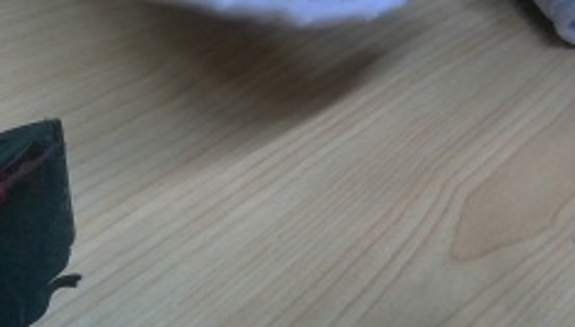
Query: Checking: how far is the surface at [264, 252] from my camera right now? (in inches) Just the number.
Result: 5.9
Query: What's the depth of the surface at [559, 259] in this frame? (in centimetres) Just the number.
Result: 15.0
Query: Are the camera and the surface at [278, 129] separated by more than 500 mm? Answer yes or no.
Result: no
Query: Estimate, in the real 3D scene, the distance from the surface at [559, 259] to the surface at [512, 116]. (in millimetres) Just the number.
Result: 59
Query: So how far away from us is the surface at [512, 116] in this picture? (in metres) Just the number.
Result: 0.191
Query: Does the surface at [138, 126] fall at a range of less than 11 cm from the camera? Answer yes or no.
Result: no
